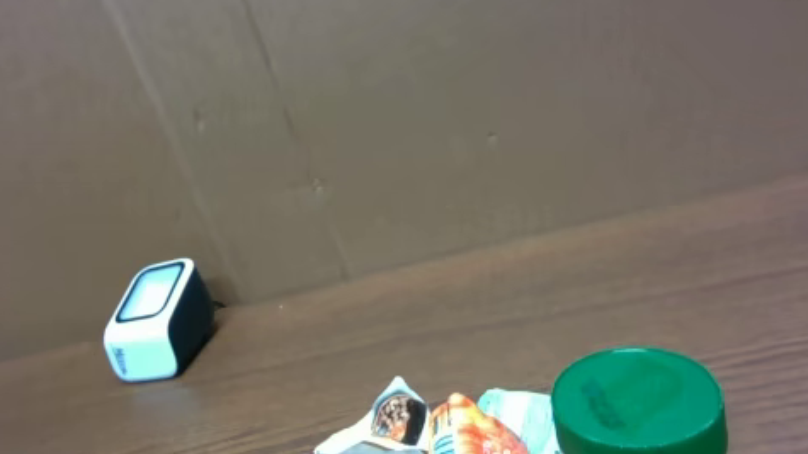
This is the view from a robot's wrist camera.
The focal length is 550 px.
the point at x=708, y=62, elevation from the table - 128mm.
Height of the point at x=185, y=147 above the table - 203mm.
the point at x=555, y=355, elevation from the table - 0mm.
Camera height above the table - 258mm.
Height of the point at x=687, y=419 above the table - 86mm.
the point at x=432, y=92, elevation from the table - 177mm.
